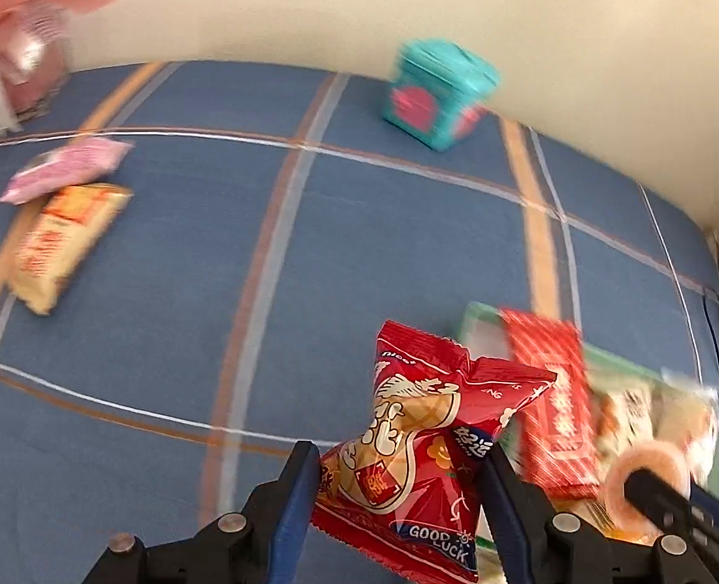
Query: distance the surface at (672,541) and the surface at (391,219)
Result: That's roughly 254 mm.
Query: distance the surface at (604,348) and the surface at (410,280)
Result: That's roughly 173 mm.
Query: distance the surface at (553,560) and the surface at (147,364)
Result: That's roughly 214 mm.
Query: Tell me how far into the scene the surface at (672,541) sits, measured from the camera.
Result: It's 47 mm away.
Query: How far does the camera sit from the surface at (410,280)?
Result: Roughly 253 mm from the viewpoint.
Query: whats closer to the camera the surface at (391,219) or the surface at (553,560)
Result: Closer: the surface at (553,560)
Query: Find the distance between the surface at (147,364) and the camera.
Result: Its depth is about 194 mm.
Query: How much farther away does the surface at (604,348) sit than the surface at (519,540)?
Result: 200 mm.
